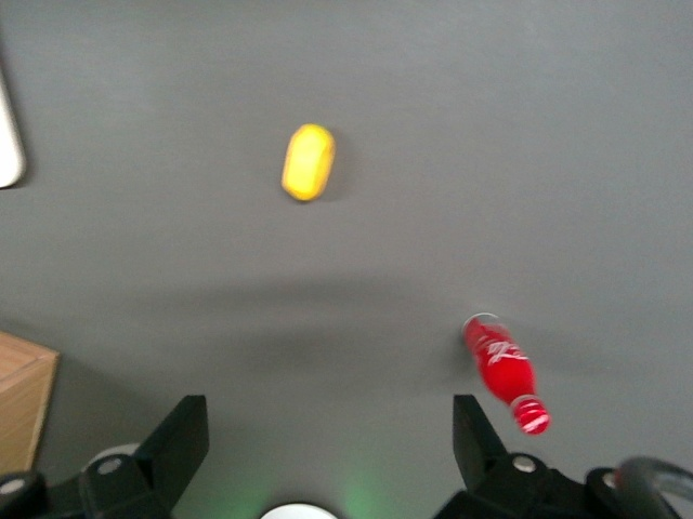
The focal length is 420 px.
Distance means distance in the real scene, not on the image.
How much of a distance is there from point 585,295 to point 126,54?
24.01 inches

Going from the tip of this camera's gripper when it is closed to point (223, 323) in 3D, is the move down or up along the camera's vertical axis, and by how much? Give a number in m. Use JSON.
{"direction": "down", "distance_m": 0.030}

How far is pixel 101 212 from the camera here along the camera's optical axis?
1.672ft

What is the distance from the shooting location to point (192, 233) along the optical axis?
51.2 cm

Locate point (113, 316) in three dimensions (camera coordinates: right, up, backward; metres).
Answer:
(-0.313, -0.074, -0.545)

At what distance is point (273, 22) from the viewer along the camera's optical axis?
44.9cm

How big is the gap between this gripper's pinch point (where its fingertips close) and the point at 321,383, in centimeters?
41.9

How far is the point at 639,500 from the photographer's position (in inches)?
3.25

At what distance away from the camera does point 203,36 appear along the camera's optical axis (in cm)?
45.5

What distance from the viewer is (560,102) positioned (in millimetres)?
458

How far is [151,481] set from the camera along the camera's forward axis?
0.353 feet

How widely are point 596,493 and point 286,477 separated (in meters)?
0.594

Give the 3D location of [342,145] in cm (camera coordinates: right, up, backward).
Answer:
(-1.0, 13.2, -47.9)

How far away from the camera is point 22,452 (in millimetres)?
565

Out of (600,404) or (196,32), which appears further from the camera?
(600,404)

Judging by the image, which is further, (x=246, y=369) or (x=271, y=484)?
(x=271, y=484)

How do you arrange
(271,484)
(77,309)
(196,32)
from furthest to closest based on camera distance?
(271,484), (77,309), (196,32)

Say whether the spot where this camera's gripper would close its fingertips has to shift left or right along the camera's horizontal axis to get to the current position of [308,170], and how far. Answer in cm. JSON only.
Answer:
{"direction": "left", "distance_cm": 3.7}

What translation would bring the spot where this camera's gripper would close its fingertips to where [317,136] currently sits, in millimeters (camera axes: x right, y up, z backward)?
(-27, 187, -297)

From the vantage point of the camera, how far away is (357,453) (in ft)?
1.914

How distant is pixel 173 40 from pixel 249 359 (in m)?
0.392

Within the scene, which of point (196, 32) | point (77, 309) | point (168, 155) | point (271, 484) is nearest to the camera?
point (196, 32)

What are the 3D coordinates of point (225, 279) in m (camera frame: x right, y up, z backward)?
(-0.158, -0.024, -0.526)

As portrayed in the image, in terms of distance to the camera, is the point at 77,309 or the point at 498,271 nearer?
the point at 498,271

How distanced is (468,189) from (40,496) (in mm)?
463

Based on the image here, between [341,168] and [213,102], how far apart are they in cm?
16.3

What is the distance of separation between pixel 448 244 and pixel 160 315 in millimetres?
379
